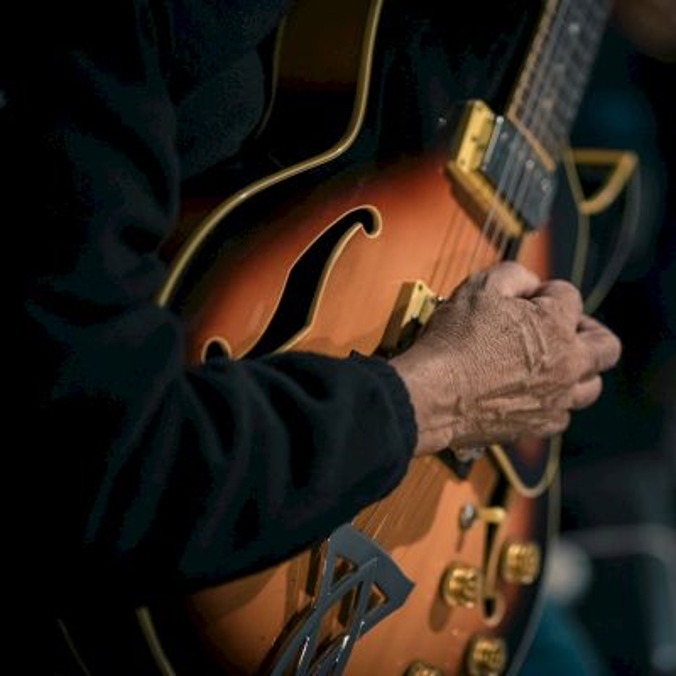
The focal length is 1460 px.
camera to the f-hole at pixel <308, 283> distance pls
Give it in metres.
It's 0.825 metres away.
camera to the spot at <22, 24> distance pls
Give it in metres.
It's 0.692 metres away.
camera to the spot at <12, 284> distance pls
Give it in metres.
It's 0.676 metres away.
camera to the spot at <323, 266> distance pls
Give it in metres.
It's 0.831 metres away.
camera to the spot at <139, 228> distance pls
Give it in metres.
It's 0.703 metres away.
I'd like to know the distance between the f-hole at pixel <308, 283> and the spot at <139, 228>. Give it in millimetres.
It's about 140 millimetres.
